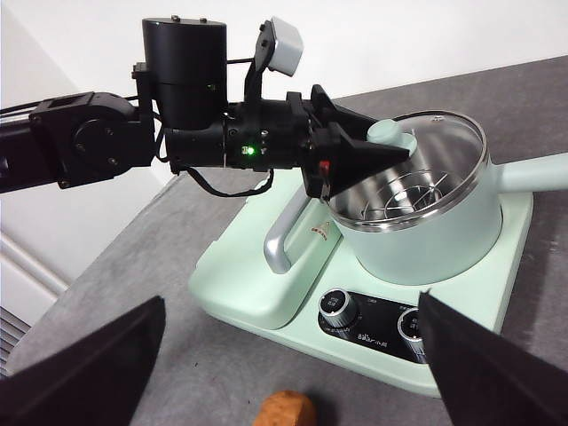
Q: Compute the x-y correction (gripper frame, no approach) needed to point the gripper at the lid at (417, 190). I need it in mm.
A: right 126 mm, down 53 mm
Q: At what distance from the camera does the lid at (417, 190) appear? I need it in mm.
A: approx. 400 mm
